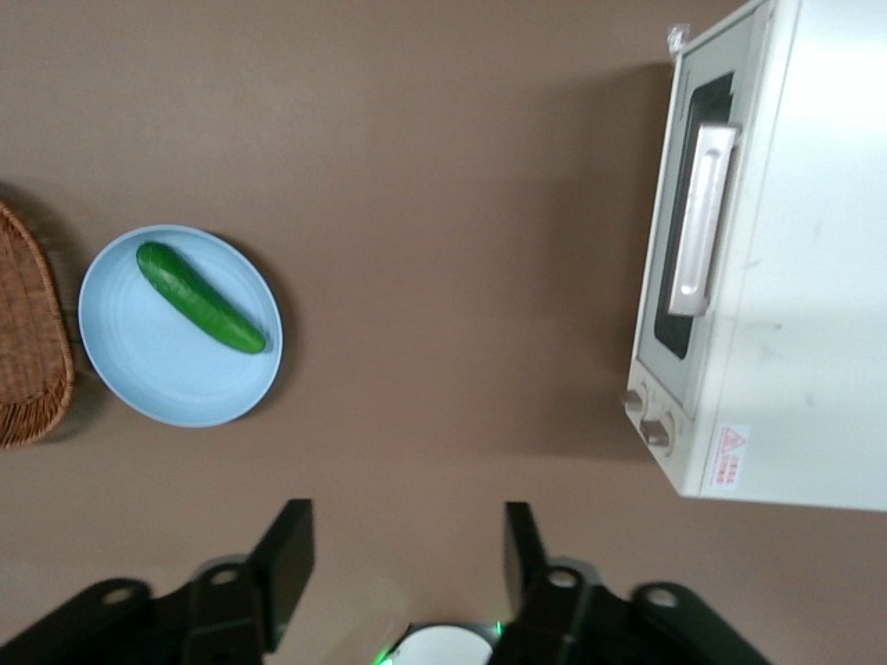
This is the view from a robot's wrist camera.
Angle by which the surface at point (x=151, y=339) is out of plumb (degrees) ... 88
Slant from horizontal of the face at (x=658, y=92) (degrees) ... 0
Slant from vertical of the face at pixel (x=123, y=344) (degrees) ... 68
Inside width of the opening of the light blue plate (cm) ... 21.2
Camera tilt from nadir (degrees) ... 15
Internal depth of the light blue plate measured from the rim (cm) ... 2.0
